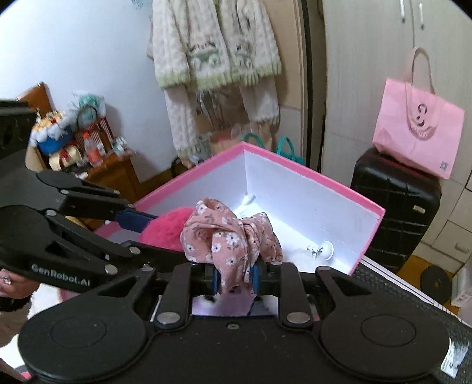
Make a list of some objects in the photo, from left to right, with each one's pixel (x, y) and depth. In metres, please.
1. plastic bottle: [92, 151], 0.905 m
2. wooden cabinet: [115, 173], 0.973 m
3. white knit cardigan: [197, 45], 0.663 m
4. pink and white box: [305, 208], 0.277 m
5. black suitcase: [410, 198], 0.550 m

